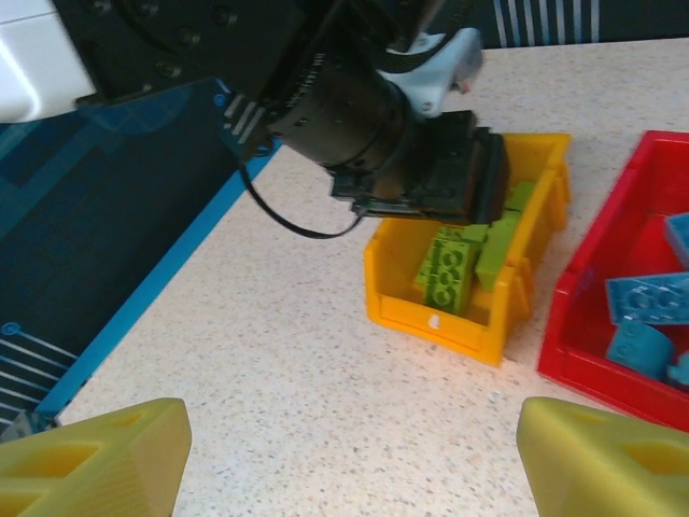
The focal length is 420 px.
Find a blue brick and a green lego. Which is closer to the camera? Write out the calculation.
Blue brick: at (654, 301), depth ≈ 27.1 cm
Green lego: at (493, 253), depth ≈ 34.2 cm
Compare the depths: 27.1 < 34.2
Answer: blue brick
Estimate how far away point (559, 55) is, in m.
0.493
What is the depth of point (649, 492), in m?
0.055
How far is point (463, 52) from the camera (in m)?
0.247
